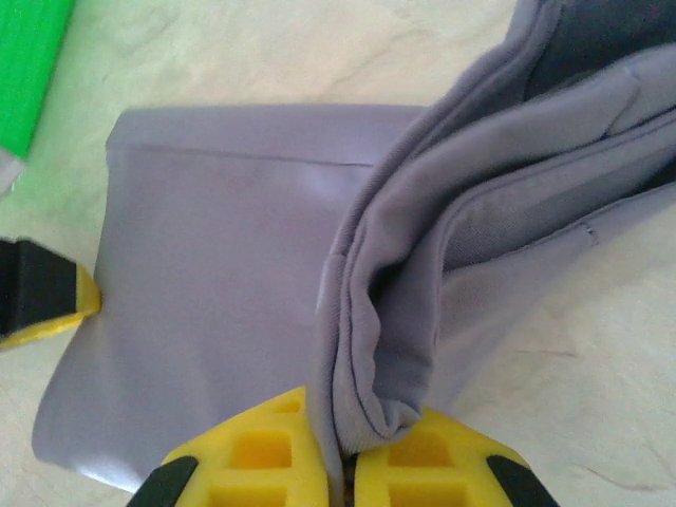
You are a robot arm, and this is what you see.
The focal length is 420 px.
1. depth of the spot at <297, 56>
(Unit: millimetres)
I'd estimate 264 millimetres.
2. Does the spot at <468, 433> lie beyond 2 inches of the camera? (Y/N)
Y.
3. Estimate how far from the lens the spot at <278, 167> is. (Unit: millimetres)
Estimated at 251 millimetres.
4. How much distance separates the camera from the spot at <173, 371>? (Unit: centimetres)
Maybe 26.3 centimetres.
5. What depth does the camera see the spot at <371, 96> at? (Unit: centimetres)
23.6 centimetres, roughly.
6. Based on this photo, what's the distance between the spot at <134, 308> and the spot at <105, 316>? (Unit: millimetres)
My estimate is 31 millimetres.
